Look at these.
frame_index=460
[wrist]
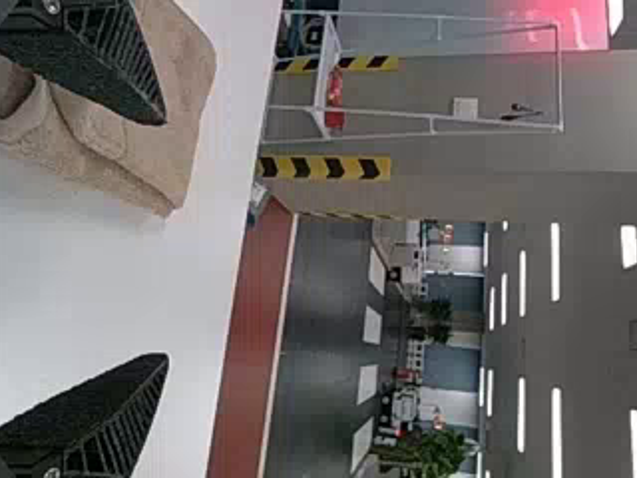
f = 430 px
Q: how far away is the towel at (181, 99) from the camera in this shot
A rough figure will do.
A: ~0.4 m
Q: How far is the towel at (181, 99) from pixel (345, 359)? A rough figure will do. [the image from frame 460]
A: ~5.2 m
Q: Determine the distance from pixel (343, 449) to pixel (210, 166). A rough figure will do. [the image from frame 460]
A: ~5.7 m
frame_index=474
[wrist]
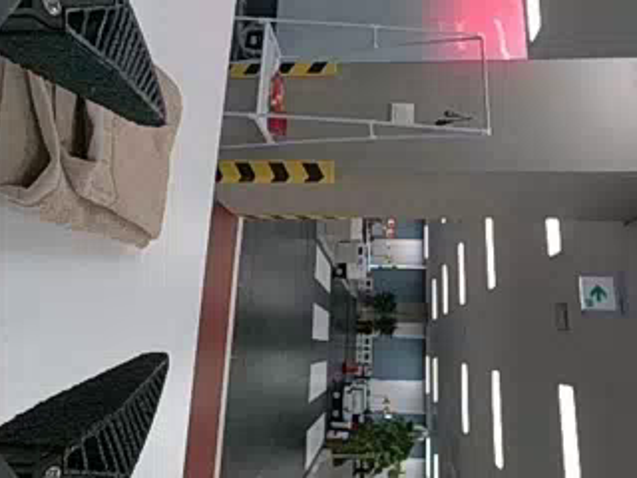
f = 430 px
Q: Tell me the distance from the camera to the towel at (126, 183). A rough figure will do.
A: ~0.4 m
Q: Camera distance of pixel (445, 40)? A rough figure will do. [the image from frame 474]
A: ~2.2 m
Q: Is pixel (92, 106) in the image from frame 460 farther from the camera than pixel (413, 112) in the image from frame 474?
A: no
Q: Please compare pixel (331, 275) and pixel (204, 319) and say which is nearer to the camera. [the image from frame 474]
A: pixel (204, 319)
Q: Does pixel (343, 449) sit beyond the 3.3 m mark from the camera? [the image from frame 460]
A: yes
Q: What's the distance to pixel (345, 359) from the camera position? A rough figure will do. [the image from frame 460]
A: ~5.3 m
